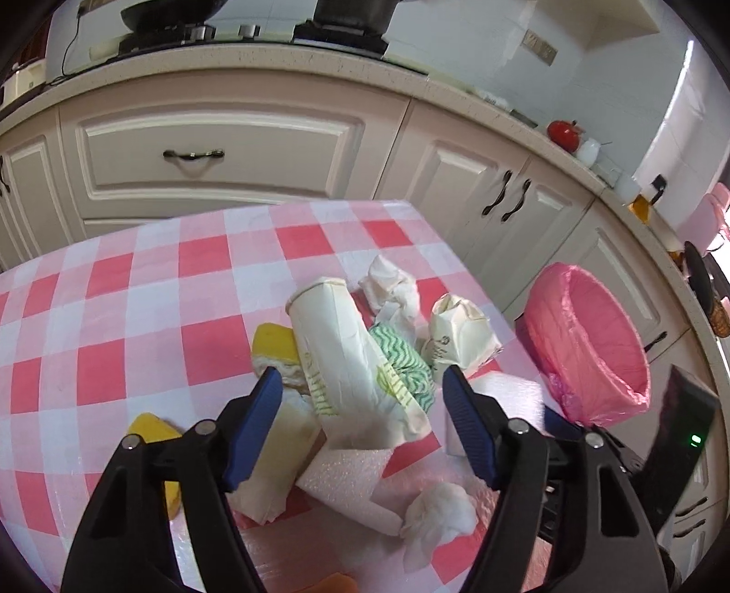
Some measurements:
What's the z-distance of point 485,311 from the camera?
12.9 inches
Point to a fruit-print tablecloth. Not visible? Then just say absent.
absent
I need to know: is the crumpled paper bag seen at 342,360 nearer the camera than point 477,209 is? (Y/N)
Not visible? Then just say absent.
Y
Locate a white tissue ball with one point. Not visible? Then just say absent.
437,507
